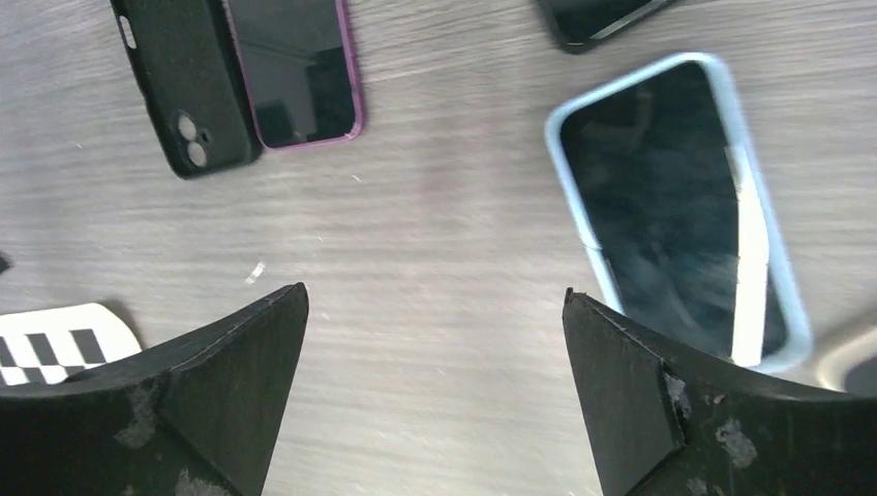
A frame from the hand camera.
[request] What's the depth of the purple phone at <294, 38> in this frame (centimeters)? Round it. Format: JSON
[reply] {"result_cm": 25}
[request] Along the gripper's pointing direction, how far is the fingertip plane from the case at <181, 49> (centimeters)? Round it. Format: JSON
[reply] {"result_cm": 19}
[request] Should you shift left or right to be lined up with the case at <181, 49>? Format: JSON
[reply] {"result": "left"}
[request] Relative to the gripper, how far over to the left or right is the purple phone at <294, 38> (centimeters)? Round it. Format: JSON Positive means right.
[reply] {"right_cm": -8}
